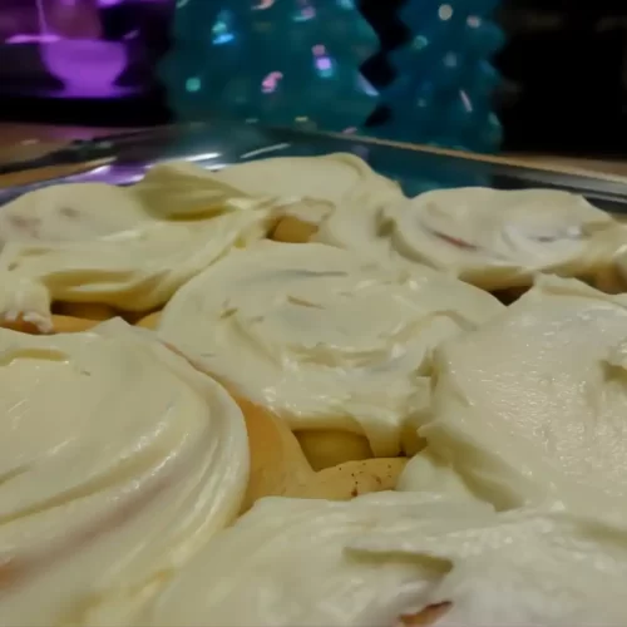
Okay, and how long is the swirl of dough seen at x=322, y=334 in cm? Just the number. 8.5
